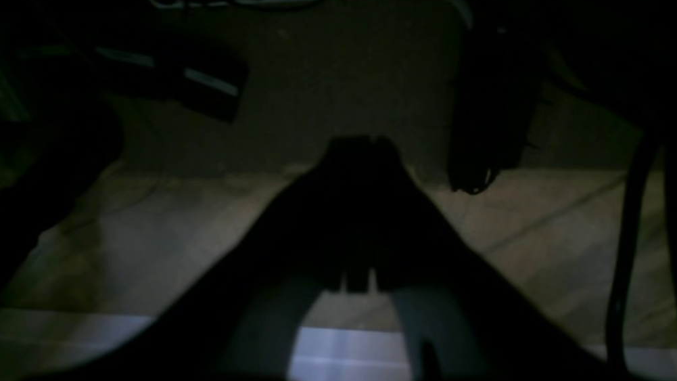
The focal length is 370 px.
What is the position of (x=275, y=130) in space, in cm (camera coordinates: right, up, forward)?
(-12.6, 12.2, 74.4)

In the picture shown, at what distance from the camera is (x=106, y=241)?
3.352 ft

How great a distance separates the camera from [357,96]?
0.68 meters

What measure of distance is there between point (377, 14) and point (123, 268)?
98.8cm

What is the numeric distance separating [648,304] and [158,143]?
1.27m

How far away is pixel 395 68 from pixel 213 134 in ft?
1.30

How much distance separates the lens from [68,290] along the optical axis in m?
1.20

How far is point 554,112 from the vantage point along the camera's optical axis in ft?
2.14

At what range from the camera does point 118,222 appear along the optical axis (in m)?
0.97

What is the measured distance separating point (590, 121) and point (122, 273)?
4.067ft

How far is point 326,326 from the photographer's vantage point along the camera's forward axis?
113.2 cm

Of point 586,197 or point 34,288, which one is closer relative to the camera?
point 586,197

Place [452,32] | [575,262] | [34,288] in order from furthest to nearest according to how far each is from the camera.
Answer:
[34,288] → [575,262] → [452,32]

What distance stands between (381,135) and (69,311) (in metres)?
1.22

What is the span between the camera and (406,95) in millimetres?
662

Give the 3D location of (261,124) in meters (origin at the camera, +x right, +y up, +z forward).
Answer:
(-0.154, 0.132, 0.742)

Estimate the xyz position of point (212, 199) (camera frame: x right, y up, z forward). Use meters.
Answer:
(-0.296, -0.021, 0.882)

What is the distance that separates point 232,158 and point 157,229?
33.8 cm

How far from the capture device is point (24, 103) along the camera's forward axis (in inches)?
26.49

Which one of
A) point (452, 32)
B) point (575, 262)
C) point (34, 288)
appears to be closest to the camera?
point (452, 32)

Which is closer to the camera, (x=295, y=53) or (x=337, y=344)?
(x=295, y=53)

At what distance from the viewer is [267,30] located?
2.064 feet
